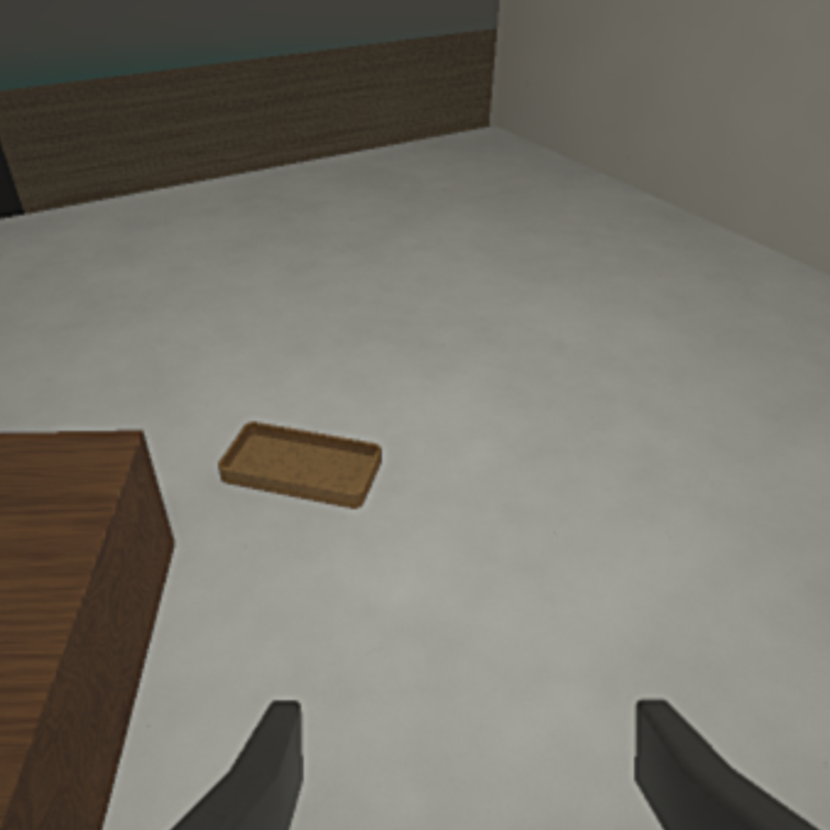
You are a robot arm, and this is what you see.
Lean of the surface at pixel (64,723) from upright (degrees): 0°
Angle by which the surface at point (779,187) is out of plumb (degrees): 0°
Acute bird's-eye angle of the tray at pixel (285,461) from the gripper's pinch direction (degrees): 15°
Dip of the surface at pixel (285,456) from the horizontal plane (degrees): 0°
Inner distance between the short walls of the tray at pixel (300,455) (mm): 74 mm
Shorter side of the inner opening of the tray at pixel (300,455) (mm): 37 mm
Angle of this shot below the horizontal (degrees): 37°
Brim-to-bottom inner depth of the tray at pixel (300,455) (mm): 8 mm
